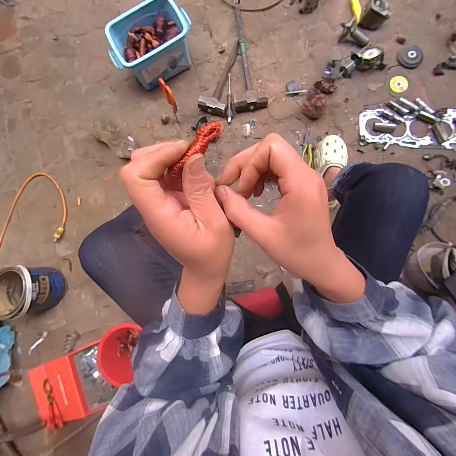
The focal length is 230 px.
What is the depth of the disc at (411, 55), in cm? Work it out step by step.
Edges: (396, 57), (423, 57)
Physical size across the line of sight ~ 9.2 cm
Apparent size = 423 - 396 = 27 px
Depth = focal length * physical size / apparent size = 230 * 9.2 / 27 = 78.4 cm
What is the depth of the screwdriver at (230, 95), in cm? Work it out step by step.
Edges: (230, 73), (228, 124)
Physical size across the line of sight ~ 19.4 cm
Apparent size = sqrt((230 - 228)**2 + (124 - 73)**2) = 51 px
Depth = focal length * physical size / apparent size = 230 * 19.4 / 51 = 87.5 cm
